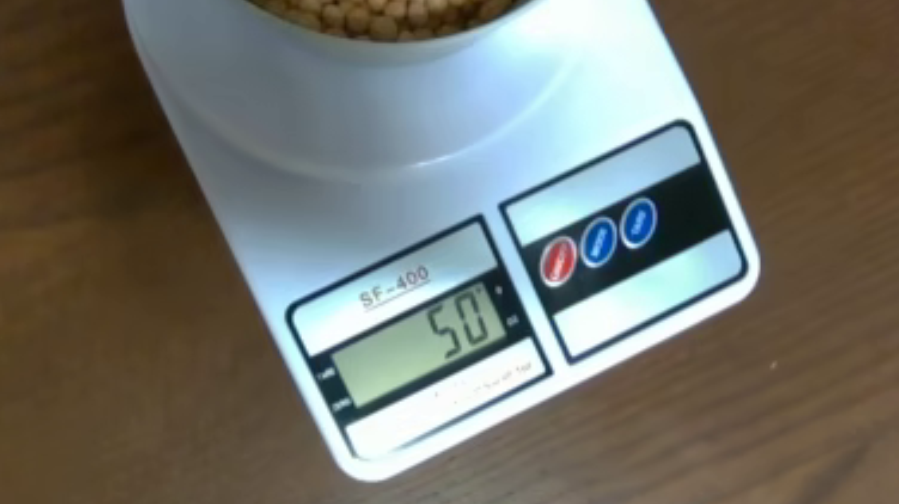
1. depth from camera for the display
24.0 centimetres
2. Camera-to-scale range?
23.9 centimetres
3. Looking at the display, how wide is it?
1.8 centimetres
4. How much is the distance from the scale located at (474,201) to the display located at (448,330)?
4.0 centimetres
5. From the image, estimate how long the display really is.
5.2 centimetres
